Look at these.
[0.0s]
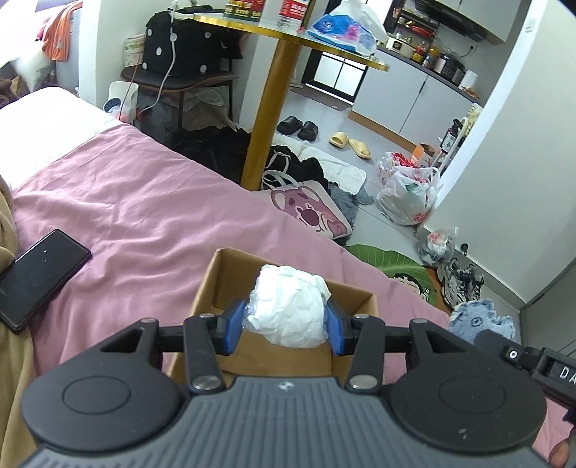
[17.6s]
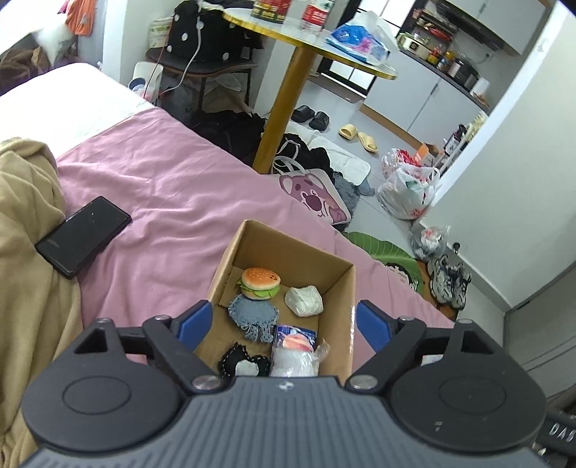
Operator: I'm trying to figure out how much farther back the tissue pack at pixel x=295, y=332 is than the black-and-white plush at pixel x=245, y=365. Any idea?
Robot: It's 0.052 m farther away.
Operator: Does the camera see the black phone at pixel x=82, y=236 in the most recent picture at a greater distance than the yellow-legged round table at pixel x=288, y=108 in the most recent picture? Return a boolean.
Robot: false
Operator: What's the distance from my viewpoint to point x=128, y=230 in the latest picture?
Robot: About 0.355 m.
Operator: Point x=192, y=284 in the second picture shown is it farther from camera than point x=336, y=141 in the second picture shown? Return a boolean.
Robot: false
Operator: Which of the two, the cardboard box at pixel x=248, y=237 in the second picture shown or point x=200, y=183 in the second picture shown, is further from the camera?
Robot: Point x=200, y=183 in the second picture shown lies farther out.
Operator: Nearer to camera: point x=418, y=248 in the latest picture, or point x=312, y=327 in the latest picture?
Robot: Looks like point x=312, y=327 in the latest picture.
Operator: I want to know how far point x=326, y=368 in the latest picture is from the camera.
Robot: Estimated at 0.283 m.
